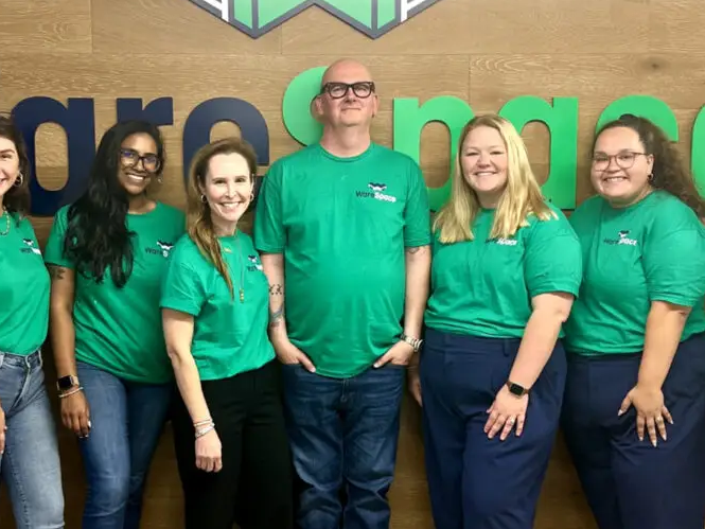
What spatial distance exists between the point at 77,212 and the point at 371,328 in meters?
0.95

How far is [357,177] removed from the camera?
7.50ft

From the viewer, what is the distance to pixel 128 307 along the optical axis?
7.21ft

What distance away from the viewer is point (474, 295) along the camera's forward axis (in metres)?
2.15

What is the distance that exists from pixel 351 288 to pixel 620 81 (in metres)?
1.23

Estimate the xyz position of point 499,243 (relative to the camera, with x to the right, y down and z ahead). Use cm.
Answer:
(43, -6, 212)

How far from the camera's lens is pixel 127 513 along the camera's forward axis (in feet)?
7.94

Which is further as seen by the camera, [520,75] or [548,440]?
[520,75]

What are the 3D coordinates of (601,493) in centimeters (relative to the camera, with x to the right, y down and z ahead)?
(80, 73, 233)

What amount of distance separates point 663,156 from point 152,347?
65.1 inches

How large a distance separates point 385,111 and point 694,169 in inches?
43.6

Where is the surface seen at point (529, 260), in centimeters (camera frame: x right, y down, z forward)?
(51, -1, 210)

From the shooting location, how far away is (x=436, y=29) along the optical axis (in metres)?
2.53

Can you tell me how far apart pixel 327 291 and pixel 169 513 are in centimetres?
107

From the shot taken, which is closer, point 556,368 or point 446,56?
point 556,368

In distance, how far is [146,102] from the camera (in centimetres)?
250

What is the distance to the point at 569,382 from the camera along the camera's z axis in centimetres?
225

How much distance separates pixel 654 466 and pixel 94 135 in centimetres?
207

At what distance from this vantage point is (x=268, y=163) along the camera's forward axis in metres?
2.52

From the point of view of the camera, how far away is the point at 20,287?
6.56 feet
